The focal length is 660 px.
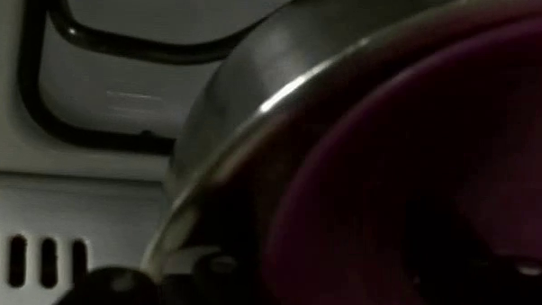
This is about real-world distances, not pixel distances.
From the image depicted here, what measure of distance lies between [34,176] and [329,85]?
162 mm

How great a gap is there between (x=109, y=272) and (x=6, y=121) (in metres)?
0.140

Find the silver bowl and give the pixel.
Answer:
[259,74]

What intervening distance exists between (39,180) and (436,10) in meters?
0.177

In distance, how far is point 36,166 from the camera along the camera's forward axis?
9.82 inches

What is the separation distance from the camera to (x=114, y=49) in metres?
0.200

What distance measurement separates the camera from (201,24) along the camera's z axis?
25.0cm

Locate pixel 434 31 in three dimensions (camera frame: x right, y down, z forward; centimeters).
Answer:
(3.0, -2.3, 12.9)

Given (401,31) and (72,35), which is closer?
(401,31)

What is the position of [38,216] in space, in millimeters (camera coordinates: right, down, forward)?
(-87, 24, 239)

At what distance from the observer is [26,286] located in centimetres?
22.1

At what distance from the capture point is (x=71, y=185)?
255 mm

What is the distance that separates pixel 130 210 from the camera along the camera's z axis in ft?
0.851

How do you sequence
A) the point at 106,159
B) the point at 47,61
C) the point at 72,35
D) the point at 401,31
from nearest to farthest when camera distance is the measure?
the point at 401,31 → the point at 72,35 → the point at 47,61 → the point at 106,159

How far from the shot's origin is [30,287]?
0.725 feet

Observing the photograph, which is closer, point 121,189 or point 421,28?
point 421,28

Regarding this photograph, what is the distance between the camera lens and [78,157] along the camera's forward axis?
0.831 feet

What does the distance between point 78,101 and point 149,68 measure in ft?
0.097
